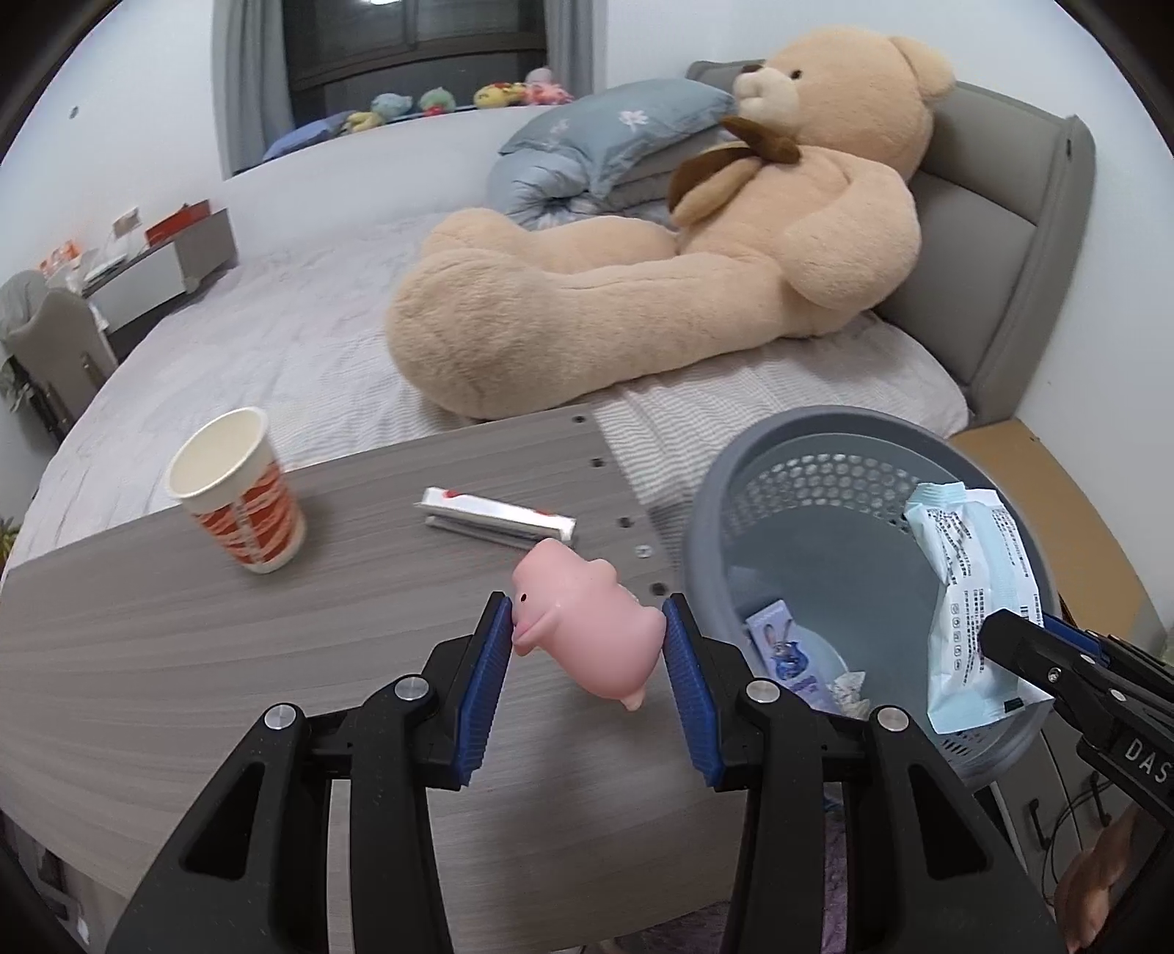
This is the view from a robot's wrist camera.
### Were the wrist camera rolled upside down about its lens axis, would the white packet located at <963, 531> show up to the right or left of the pink pig toy?
Left

### Interpolating halfway from the paper cup toward the white packet located at <963, 531>, is the new point to the left or right of where you started?
Right

### If a scanner read the photo column by column starting from the left, which would it reach first: the paper cup or the pink pig toy?
The paper cup

